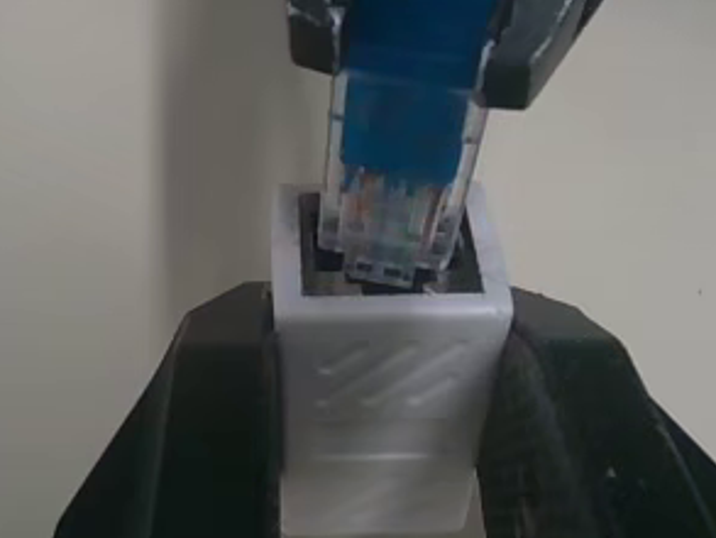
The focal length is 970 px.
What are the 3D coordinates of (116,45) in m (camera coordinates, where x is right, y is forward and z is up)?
(-0.035, 0.135, 0.032)

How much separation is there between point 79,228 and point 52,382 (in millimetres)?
21

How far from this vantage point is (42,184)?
125 mm

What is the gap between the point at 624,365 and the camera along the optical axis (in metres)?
0.078

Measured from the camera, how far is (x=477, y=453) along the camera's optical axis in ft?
0.307

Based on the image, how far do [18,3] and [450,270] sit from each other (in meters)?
0.085

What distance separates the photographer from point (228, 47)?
137mm

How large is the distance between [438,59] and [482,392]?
3.2 centimetres

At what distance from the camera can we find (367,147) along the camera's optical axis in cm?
7.5

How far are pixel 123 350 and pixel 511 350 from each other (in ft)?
0.178

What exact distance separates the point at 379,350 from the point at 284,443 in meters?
0.014

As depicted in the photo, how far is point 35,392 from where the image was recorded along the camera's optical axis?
0.375 feet

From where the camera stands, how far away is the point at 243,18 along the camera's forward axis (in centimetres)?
13.9

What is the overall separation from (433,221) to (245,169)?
0.056m

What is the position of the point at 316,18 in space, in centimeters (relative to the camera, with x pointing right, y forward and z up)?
(-0.3, 7.0, 1.8)

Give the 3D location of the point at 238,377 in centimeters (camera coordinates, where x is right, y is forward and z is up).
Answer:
(-0.9, 7.4, -0.8)

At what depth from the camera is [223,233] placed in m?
0.126

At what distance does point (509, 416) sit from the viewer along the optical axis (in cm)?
8.3
